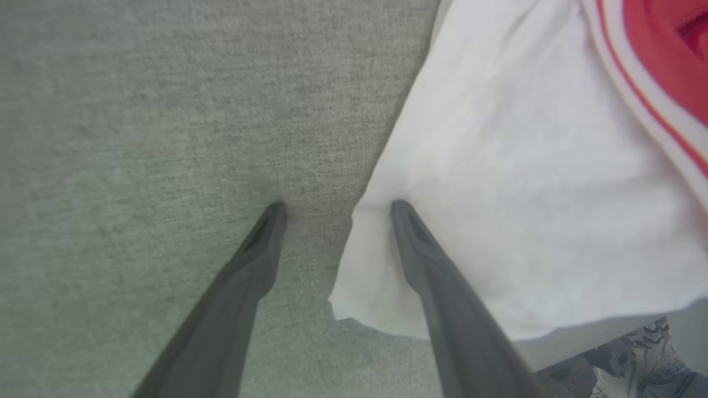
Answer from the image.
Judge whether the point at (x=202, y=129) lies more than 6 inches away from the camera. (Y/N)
N

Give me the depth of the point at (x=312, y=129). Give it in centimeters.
That's 8.9 centimeters.

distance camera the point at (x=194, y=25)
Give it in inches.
The depth is 3.0 inches.

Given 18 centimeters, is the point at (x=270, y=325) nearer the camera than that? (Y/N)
Y

